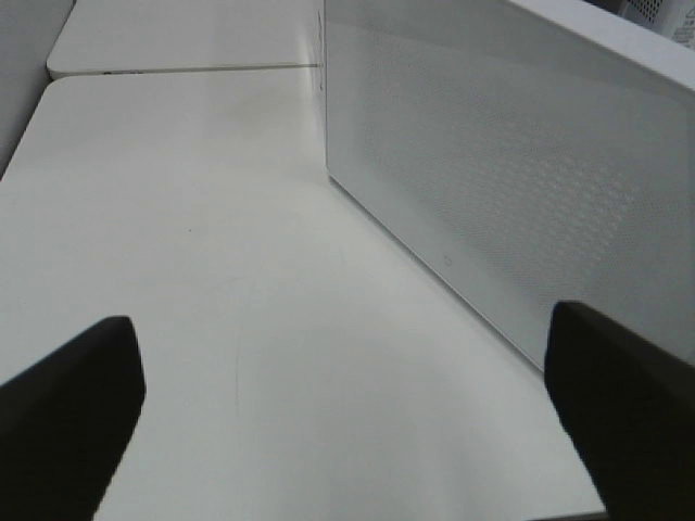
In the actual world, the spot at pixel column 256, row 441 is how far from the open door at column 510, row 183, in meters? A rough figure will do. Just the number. 0.24
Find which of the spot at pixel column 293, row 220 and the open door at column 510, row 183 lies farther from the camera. spot at pixel column 293, row 220
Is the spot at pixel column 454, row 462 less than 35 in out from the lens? yes
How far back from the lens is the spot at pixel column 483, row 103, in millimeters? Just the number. 337
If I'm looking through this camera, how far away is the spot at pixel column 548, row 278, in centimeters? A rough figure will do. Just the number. 35
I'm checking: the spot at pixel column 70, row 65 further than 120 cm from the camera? no
